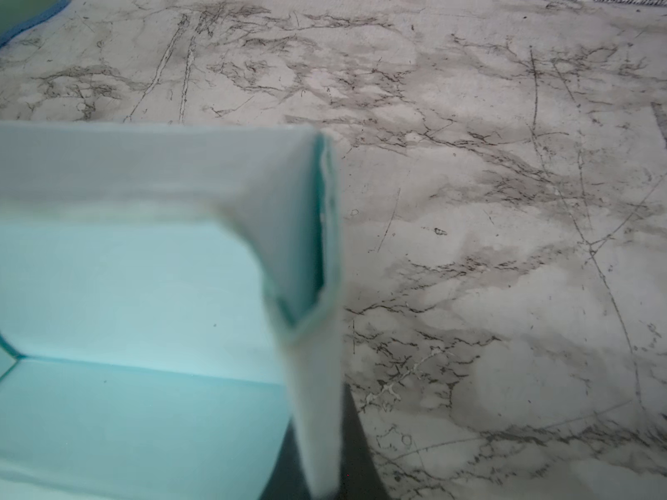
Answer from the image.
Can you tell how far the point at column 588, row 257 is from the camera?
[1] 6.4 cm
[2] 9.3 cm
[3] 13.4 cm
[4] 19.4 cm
4
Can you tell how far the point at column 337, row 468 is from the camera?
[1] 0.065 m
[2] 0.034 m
1
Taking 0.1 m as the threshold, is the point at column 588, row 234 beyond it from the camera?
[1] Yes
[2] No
1
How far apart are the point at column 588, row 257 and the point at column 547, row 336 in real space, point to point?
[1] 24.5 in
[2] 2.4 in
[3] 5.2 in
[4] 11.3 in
2
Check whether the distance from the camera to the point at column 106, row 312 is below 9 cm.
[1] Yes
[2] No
2
